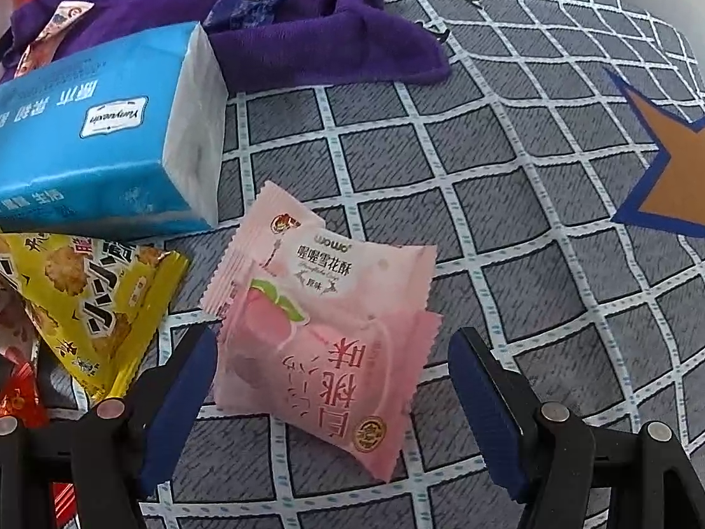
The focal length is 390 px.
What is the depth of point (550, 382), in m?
0.118
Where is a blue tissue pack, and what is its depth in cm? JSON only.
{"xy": [90, 134], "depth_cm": 12.0}
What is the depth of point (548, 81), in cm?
19.6
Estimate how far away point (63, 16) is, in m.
0.254
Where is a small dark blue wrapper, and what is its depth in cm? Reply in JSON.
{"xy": [249, 4], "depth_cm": 21.8}
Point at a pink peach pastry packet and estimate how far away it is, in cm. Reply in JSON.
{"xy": [326, 338], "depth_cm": 11.2}
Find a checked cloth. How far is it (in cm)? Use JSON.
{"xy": [516, 204], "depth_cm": 15.8}
